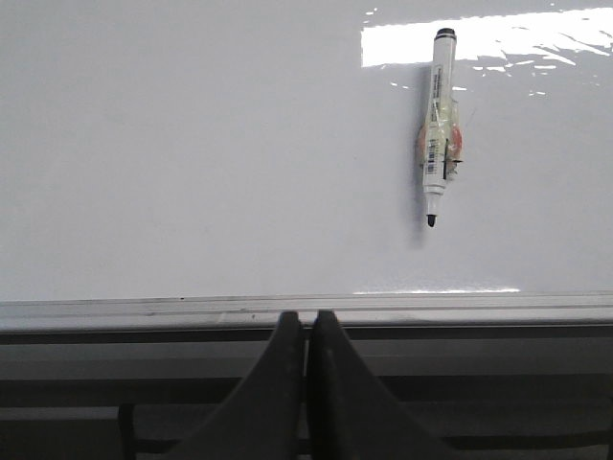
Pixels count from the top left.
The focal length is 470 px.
Q: How far is the white marker at (439, 119) from where the fingertips are (inches)? Number only.
A: 9.3
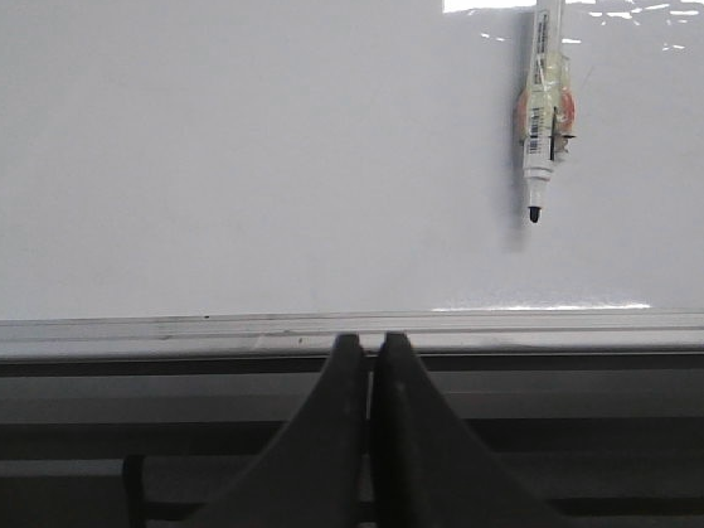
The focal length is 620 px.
Q: How far is the white marker at (548, 116) from where the fingertips are (inches)? Number only.
A: 8.9
